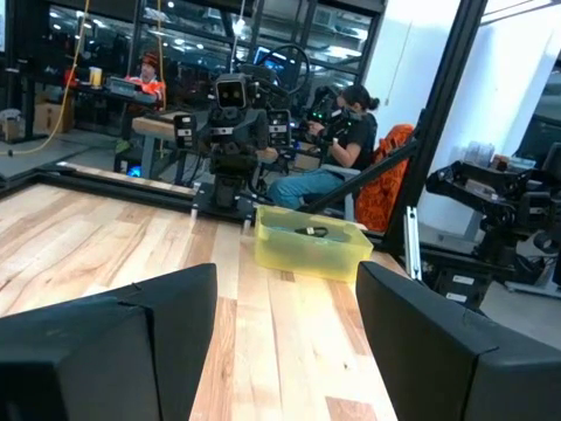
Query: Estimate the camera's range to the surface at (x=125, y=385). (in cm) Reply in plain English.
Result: The estimated depth of the surface at (x=125, y=385) from the camera is 5.0 centimeters.
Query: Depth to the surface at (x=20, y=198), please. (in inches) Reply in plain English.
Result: Relative to the camera, the surface at (x=20, y=198) sits at a depth of 24.1 inches.
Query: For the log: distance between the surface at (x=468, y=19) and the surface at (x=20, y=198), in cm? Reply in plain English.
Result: The straight-line distance between the surface at (x=468, y=19) and the surface at (x=20, y=198) is 84.7 centimeters.
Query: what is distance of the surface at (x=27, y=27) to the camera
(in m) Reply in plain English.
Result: The range from the camera to the surface at (x=27, y=27) is 3.525 meters.
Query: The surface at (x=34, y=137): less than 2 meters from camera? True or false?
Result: False.
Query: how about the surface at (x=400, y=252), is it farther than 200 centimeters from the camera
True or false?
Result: False.
